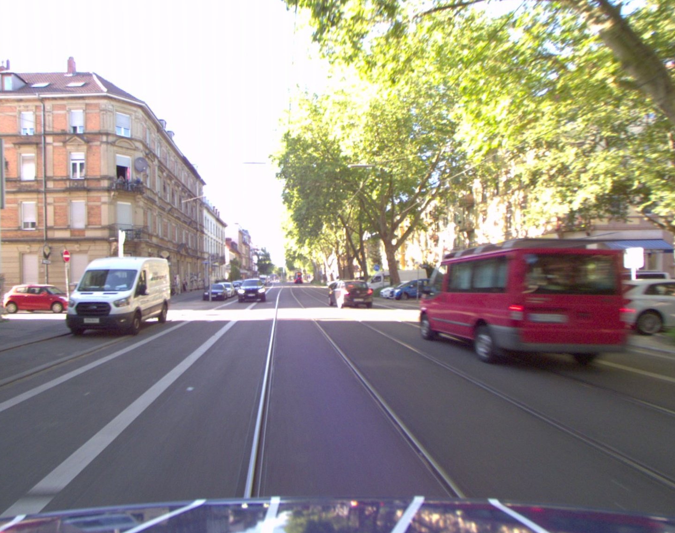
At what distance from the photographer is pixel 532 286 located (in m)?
6.59

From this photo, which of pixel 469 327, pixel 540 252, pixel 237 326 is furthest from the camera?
pixel 237 326

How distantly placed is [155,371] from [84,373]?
4.66 ft

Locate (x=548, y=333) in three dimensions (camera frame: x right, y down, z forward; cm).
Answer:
(288, 96, 645)

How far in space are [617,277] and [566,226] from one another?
2558 cm

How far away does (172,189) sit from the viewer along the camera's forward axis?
40.9 m

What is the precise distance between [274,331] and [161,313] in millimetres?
4843

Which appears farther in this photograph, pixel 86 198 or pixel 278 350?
pixel 86 198

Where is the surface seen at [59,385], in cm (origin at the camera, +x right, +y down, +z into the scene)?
(-477, 203, 655)

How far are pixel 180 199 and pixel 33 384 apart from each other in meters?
40.5

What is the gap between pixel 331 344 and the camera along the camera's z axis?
10.7 meters

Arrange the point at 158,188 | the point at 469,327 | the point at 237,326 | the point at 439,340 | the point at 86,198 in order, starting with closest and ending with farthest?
the point at 469,327 → the point at 439,340 → the point at 237,326 → the point at 86,198 → the point at 158,188

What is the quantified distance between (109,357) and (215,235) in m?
61.4

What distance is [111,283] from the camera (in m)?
13.3

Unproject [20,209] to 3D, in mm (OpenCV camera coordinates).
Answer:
(-23432, -4277, 28320)

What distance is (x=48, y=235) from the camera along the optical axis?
2837cm

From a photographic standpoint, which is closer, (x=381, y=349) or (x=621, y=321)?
(x=621, y=321)

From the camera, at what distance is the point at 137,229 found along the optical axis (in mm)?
30731

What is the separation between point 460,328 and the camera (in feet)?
28.7

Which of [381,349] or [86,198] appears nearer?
[381,349]

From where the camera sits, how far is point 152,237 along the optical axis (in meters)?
33.5

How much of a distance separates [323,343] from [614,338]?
609 cm

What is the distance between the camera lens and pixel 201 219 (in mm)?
56657
